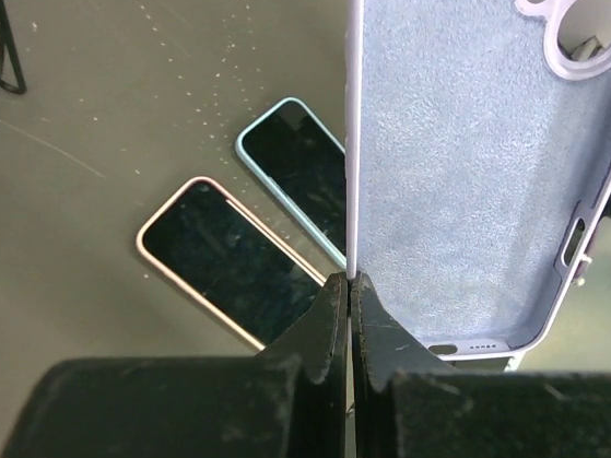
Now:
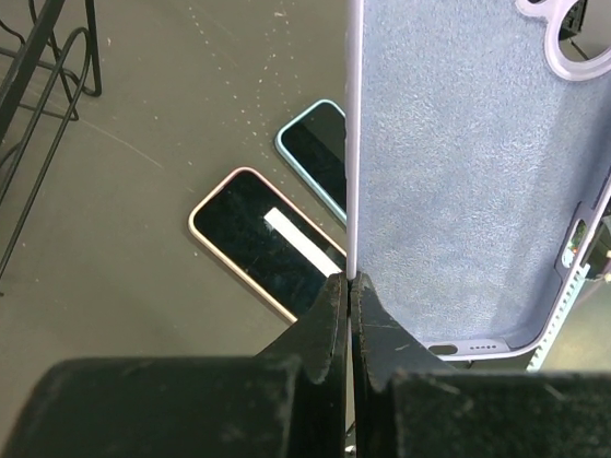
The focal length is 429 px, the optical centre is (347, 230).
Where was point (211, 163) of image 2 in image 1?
[162, 171]
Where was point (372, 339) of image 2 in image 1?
on the gripper
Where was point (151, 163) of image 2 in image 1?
[91, 173]
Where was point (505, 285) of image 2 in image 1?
moved
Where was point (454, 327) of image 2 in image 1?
moved
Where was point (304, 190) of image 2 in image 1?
[268, 200]
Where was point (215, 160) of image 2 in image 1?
[167, 167]
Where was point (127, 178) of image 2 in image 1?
[62, 191]
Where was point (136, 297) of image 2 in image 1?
[76, 329]
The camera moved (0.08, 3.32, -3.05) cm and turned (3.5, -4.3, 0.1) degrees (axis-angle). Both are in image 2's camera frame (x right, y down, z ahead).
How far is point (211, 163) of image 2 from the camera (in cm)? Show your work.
Match in image 1: (162, 171)
Lens distortion: small
Without the rotation = (162, 171) rotated by (-3.5, 4.3, -0.1) degrees = (200, 199)
Parallax in y = 199 - 163 = 36 px
Pixels from centre = 199 - 230 = -31 px
Depth = (focal length × move down - pixels from centre × move ahead) / parallax = (429 × 3.32 - (-31) × (-3.05)) / 36 = (1424.28 - 94.55) / 36 = 1329.73 / 36 = 36.9 cm
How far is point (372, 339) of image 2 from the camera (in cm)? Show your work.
Match in image 1: it moves with the camera, so can't triangulate
Estimated depth ≈ 8.9 cm
